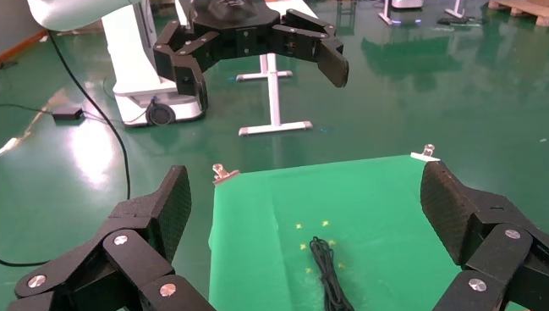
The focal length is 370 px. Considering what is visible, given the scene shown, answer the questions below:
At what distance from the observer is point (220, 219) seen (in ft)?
2.730

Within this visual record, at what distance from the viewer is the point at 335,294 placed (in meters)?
0.648

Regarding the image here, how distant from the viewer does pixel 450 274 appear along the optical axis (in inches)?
26.63

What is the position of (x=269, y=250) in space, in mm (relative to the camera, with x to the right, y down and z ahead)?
(-10, 192, 749)

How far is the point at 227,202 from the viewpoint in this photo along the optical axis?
0.880 m

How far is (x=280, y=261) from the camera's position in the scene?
72.5 centimetres

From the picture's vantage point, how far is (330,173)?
3.137 feet

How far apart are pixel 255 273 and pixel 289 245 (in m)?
0.095

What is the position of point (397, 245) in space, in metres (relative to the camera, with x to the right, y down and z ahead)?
(0.249, 0.182, 0.744)

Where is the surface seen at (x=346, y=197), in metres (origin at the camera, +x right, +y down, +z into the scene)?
(0.171, 0.099, 0.876)

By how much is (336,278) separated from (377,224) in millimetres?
182

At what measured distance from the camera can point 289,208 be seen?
0.854 metres

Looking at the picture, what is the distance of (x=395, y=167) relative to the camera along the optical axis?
3.171 ft

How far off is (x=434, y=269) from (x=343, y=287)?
0.180 meters

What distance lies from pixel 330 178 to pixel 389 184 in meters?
0.147

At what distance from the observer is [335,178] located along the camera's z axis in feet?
3.089

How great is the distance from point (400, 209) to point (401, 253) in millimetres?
132

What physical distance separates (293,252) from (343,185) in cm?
25.0
